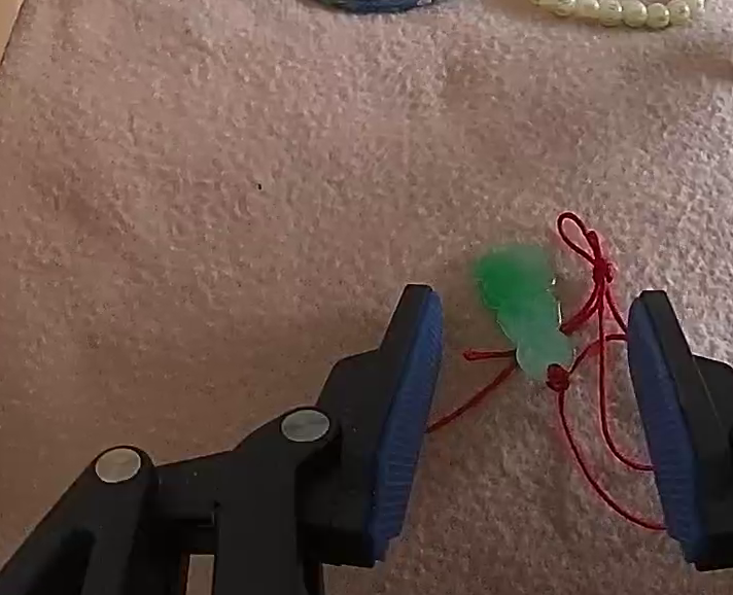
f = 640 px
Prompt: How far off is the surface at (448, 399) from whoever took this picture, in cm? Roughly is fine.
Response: 13 centimetres.

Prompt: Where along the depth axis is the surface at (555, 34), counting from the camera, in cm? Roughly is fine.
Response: 16 centimetres.

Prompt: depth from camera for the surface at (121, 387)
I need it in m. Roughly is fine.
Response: 0.13 metres.

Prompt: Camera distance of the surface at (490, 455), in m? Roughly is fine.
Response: 0.12 metres.

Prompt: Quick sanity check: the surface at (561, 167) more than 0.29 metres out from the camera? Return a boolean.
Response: False

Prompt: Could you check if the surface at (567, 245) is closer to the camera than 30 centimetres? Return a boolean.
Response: True

